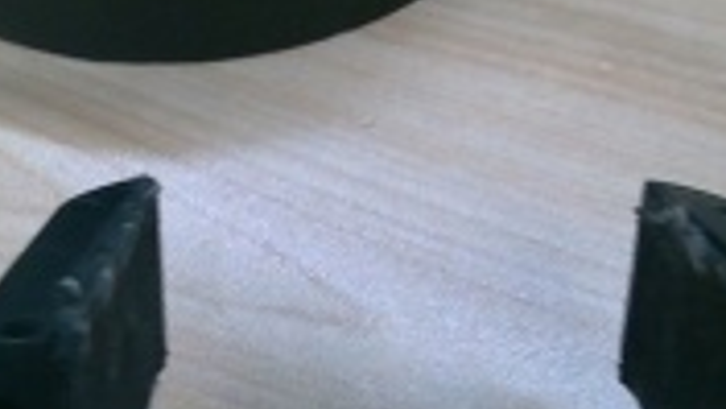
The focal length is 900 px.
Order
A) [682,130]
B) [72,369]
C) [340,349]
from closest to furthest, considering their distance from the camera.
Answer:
[72,369] < [340,349] < [682,130]

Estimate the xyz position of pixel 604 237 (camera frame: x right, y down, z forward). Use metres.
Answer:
(0.036, 0.005, 0.138)

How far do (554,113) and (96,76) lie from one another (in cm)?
7.6

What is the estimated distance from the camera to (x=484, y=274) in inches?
5.27

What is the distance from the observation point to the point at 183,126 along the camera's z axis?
14.5cm

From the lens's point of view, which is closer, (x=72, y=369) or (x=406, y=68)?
(x=72, y=369)

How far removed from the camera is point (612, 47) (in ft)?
0.51

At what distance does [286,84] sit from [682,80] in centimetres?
6.6

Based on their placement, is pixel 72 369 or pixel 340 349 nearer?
pixel 72 369

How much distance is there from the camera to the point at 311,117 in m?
0.15

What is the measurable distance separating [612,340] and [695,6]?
67mm

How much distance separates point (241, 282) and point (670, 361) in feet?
0.21

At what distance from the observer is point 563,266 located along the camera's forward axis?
13.5 cm

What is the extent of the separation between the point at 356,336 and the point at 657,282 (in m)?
0.05

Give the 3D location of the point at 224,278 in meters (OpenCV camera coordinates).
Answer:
(-0.020, 0.011, 0.132)

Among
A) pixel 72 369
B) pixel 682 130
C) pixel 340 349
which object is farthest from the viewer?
pixel 682 130

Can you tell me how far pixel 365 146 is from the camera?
14.4 centimetres

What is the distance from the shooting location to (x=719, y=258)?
0.08m

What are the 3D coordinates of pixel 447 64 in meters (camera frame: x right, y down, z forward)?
(0.014, -0.024, 0.153)

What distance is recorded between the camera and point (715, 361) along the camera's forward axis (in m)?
0.08

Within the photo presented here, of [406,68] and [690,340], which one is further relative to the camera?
[406,68]

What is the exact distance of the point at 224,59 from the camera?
151 millimetres
